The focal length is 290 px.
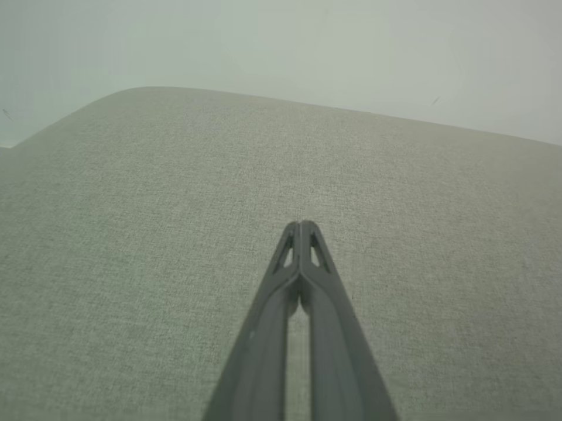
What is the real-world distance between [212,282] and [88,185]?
0.15 metres

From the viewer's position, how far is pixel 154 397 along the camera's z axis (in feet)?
0.46

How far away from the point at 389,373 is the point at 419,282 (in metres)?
0.07

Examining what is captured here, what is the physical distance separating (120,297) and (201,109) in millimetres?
281

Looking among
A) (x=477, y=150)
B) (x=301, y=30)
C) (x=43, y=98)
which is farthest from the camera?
(x=43, y=98)

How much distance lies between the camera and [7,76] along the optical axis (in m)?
0.67

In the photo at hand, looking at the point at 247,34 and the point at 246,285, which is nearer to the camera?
the point at 246,285

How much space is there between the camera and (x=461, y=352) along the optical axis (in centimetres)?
15.7

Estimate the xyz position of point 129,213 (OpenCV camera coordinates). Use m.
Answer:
(-0.116, 0.002, 0.222)

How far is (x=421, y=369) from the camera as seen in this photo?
5.95 inches

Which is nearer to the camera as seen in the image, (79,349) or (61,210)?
(79,349)

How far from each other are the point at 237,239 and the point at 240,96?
1.035 feet

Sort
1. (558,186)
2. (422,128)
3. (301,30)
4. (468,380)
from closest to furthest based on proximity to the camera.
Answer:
(468,380) < (558,186) < (422,128) < (301,30)

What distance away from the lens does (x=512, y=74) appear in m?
0.55

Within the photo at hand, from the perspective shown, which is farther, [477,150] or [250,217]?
[477,150]

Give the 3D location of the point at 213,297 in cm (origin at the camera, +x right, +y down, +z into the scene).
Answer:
(-4.2, 5.5, 17.6)

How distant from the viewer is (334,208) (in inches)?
9.14

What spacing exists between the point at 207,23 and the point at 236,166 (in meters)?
0.45

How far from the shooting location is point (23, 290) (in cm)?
17.4

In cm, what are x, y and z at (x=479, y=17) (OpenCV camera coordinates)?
(37.3, -36.5, 50.6)

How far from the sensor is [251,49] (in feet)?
1.93

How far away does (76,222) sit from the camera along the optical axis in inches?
8.42

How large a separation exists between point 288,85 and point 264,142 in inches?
14.57
